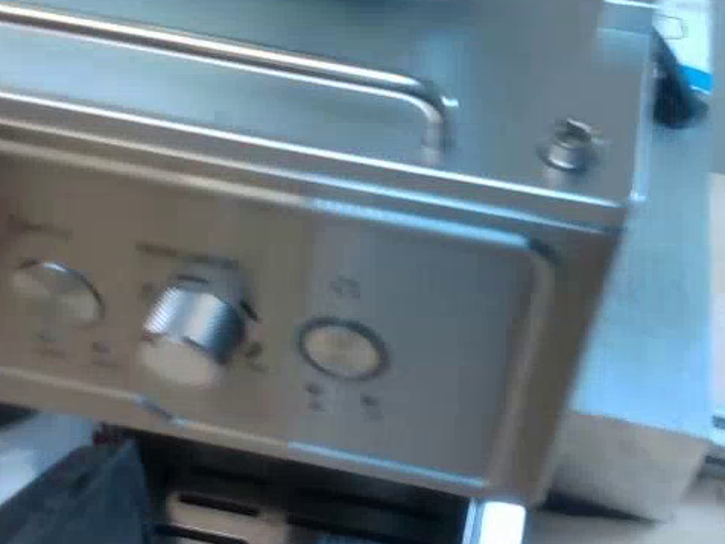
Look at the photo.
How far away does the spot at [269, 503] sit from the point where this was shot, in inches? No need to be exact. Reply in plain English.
The depth is 16 inches.
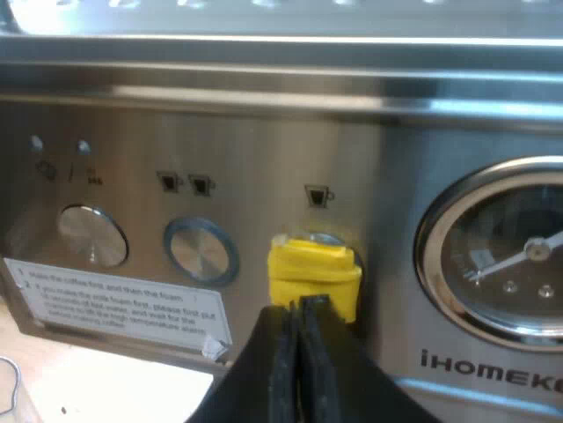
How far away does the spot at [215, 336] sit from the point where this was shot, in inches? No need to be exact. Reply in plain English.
The depth is 6 inches.
